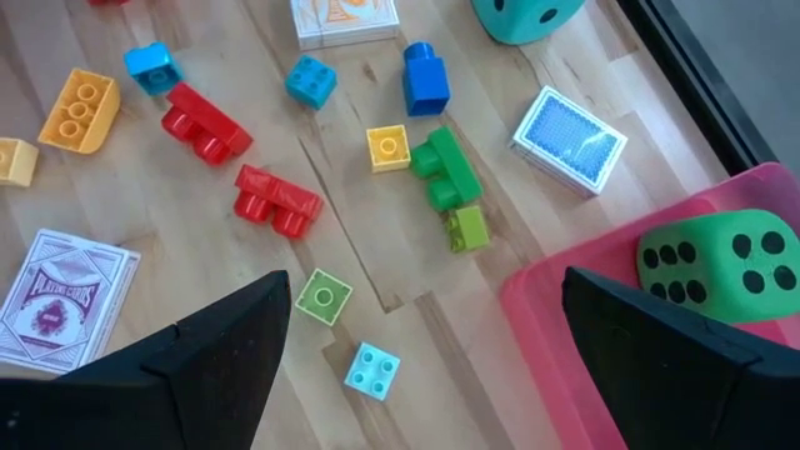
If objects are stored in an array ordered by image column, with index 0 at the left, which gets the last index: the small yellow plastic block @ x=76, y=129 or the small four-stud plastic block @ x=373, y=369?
the small four-stud plastic block
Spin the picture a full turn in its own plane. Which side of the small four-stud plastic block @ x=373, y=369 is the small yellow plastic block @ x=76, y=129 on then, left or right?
left
